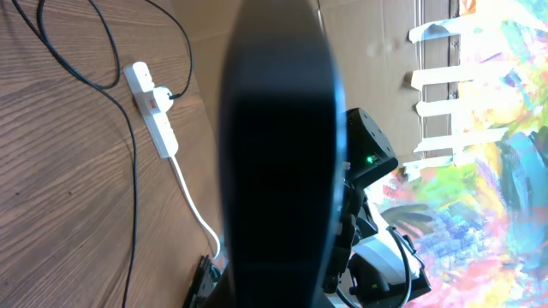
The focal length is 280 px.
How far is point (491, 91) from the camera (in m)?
0.954
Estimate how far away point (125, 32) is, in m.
0.564
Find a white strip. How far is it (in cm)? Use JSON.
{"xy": [465, 139], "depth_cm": 102.6}
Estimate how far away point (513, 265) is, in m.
1.238
